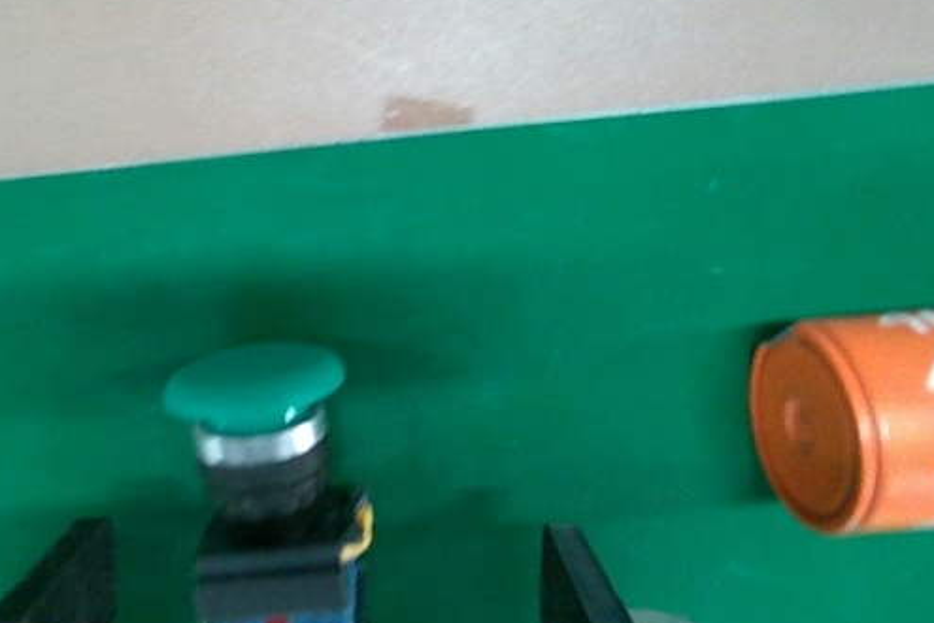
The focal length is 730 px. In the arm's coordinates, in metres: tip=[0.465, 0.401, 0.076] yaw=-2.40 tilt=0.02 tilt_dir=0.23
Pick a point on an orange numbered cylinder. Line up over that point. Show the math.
Orange numbered cylinder: pixel (865, 404)
Where the gripper would land: (334, 542)
Offset right in the picture ~ 0.104 m
Offset up in the picture ~ 0.036 m
Picture right, in the arm's axes = (cos(yaw), sin(yaw)) = (cos(-2.40), sin(-2.40)) = (-0.737, -0.675)
Picture up, in the arm's axes = (-sin(yaw), cos(yaw)) = (0.675, -0.737)
Move = offset right * picture right + offset up * picture up = 0.104 * (-0.737, -0.675) + 0.036 * (0.675, -0.737) = (-0.052, -0.097) m
New position = tip + move = (0.465, 0.401) + (-0.052, -0.097) = (0.413, 0.304) m
Length of the move = sqrt((-0.052)**2 + (-0.097)**2) = 0.110 m
Lined up before moving (within 0.02 m)? 0.110 >= 0.02, so no
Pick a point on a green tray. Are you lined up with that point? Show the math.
Green tray: pixel (548, 301)
Where the gripper would land: (334, 542)
Offset right in the picture ~ 0.049 m
Offset up in the picture ~ 0.052 m
Picture right, in the arm's axes = (cos(yaw), sin(yaw)) = (cos(-2.40), sin(-2.40)) = (-0.737, -0.675)
Picture up, in the arm's axes = (-sin(yaw), cos(yaw)) = (0.675, -0.737)
Move = offset right * picture right + offset up * picture up = 0.049 * (-0.737, -0.675) + 0.052 * (0.675, -0.737) = (-0.001, -0.071) m
New position = tip + move = (0.465, 0.401) + (-0.001, -0.071) = (0.464, 0.330) m
Length of the move = sqrt((-0.001)**2 + (-0.071)**2) = 0.071 m
Lined up (within 0.02 m)? 0.071 >= 0.02, so no
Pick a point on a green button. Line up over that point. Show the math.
Green button: pixel (246, 391)
Where the gripper would land: (334, 542)
Offset right in the picture ~ -0.016 m
Offset up in the picture ~ 0.039 m
Picture right, in the arm's axes = (cos(yaw), sin(yaw)) = (cos(-2.40), sin(-2.40)) = (-0.737, -0.675)
Picture up, in the arm's axes = (-sin(yaw), cos(yaw)) = (0.675, -0.737)
Move = offset right * picture right + offset up * picture up = -0.016 * (-0.737, -0.675) + 0.039 * (0.675, -0.737) = (0.038, -0.018) m
New position = tip + move = (0.465, 0.401) + (0.038, -0.018) = (0.503, 0.383) m
Length of the move = sqrt(0.038**2 + (-0.018)**2) = 0.042 m
Lined up before moving (within 0.02 m)? 0.042 >= 0.02, so no
